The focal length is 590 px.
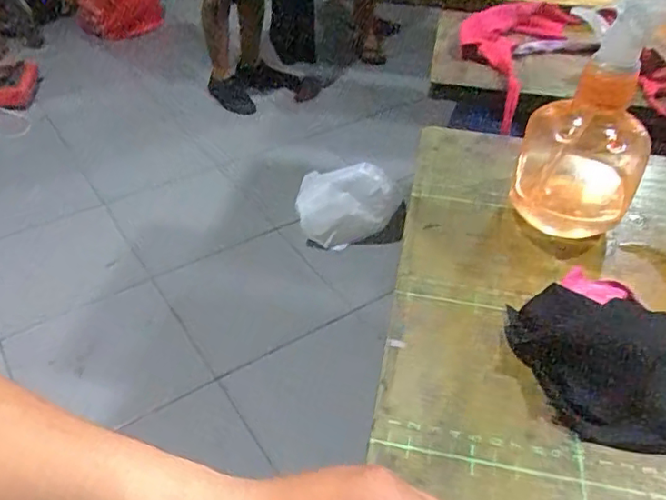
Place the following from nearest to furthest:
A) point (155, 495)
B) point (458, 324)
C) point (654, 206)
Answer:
point (155, 495) → point (458, 324) → point (654, 206)

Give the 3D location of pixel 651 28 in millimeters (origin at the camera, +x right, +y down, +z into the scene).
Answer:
(174, -121, 322)

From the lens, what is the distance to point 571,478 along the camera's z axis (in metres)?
0.278

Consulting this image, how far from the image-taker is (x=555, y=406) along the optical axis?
0.304m

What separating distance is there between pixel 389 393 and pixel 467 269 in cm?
11.2

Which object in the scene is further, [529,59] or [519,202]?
[529,59]

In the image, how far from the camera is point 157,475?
9.03 inches

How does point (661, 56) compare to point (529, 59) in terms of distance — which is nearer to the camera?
point (661, 56)

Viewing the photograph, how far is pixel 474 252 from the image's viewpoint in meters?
0.393

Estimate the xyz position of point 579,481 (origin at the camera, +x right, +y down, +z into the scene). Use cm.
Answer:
(11.5, 10.8, 27.6)

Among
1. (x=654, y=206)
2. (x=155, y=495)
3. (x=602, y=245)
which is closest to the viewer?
(x=155, y=495)

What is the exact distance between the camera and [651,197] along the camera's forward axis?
445 millimetres

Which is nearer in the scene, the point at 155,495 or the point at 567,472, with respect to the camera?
the point at 155,495

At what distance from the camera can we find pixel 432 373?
0.318 meters

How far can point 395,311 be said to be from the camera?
35.2 centimetres

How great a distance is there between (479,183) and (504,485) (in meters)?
0.242

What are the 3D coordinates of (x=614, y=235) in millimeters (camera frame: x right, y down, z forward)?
(192, -10, 403)

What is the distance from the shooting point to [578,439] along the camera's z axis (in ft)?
0.959

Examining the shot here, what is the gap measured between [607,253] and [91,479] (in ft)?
1.100

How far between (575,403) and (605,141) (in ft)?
0.541

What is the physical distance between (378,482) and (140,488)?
9.2 cm

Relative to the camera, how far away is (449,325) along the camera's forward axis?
0.345 m

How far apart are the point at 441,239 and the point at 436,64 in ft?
1.125
